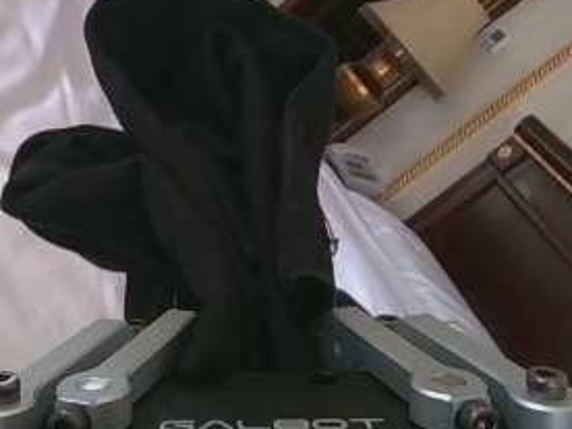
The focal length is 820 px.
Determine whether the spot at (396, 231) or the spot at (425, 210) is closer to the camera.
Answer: the spot at (396, 231)
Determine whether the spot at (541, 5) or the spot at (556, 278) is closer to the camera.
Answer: the spot at (556, 278)
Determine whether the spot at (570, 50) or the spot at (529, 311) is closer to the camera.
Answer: the spot at (529, 311)
